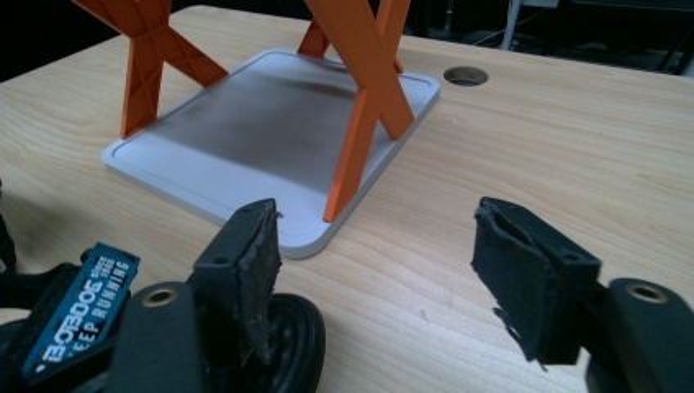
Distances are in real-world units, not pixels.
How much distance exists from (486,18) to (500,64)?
6.477 feet

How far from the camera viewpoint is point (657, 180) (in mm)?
270

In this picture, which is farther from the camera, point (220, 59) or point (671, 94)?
point (220, 59)

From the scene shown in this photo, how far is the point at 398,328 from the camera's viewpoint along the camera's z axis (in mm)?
203

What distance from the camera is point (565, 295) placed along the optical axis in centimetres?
6.9

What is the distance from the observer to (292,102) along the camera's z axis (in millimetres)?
372

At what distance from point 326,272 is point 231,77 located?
0.966 feet

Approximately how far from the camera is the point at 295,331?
6.59 inches

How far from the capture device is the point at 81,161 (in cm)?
34.0

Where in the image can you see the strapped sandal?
(82, 311)

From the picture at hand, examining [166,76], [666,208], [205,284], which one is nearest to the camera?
[205,284]

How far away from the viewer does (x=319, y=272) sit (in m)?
0.23

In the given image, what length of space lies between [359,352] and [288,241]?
0.08 meters

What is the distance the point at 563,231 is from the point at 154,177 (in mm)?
317

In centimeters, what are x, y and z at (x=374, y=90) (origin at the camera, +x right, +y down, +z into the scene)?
(1.8, -6.9, 23.3)

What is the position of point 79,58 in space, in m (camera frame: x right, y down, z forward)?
(-0.398, -0.206, 0.526)

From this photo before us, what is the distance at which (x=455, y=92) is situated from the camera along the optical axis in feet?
1.25

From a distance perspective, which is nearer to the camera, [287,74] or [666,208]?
[666,208]
